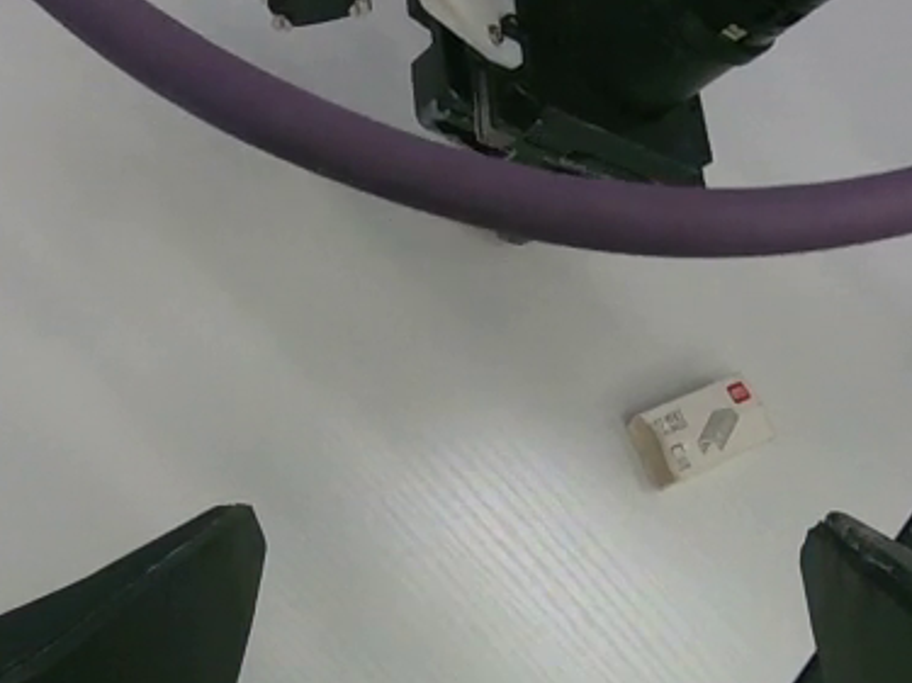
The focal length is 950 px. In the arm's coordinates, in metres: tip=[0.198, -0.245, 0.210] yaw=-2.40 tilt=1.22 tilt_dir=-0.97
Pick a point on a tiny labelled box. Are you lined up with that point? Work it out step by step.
Tiny labelled box: at (699, 431)
Where the gripper would land if lowered straight down: (336, 643)
Error right in the picture ≈ 0.136 m
Error up in the picture ≈ 0.085 m
Picture right, in the arm's axes = (cos(yaw), sin(yaw)) = (cos(-2.40), sin(-2.40)) = (-0.737, -0.675)
Picture up, in the arm's axes = (-sin(yaw), cos(yaw)) = (0.675, -0.737)
Move = error right · picture right + error up · picture up = 0.136 · (-0.737, -0.675) + 0.085 · (0.675, -0.737) = (-0.043, -0.154) m
New position = tip + move = (0.198, -0.245) + (-0.043, -0.154) = (0.155, -0.399) m
Distance to move = √((-0.043)² + (-0.154)²) = 0.160 m
Lined up (within 0.02 m)? 0.160 ≥ 0.02, so no
